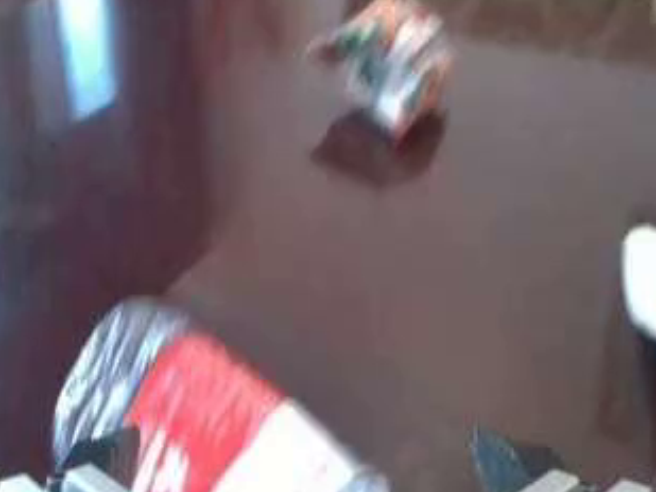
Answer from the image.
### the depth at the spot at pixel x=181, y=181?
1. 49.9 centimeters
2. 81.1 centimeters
1.

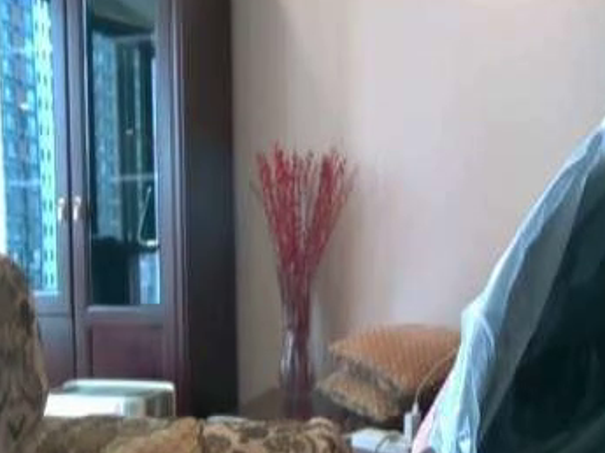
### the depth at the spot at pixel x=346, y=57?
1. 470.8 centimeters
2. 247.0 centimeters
2.

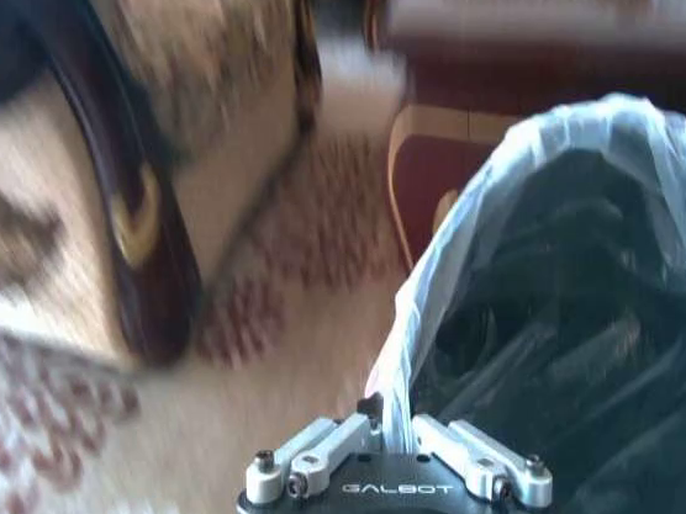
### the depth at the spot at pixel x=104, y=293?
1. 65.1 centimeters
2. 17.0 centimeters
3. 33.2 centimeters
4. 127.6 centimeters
1.

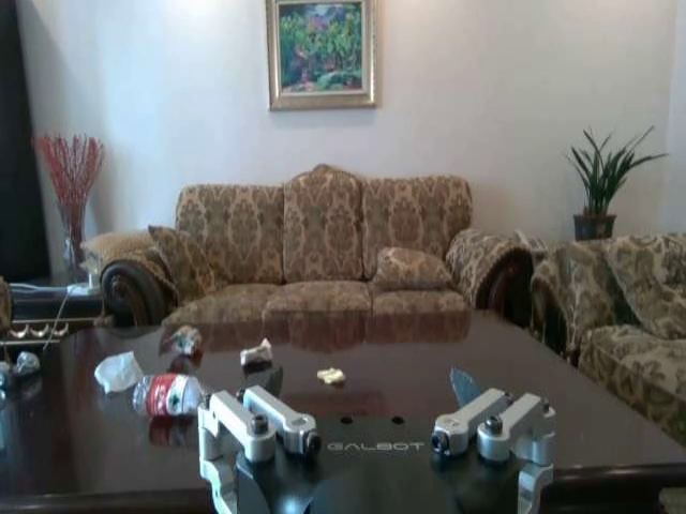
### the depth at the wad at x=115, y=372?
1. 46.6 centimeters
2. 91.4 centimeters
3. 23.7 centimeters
2.

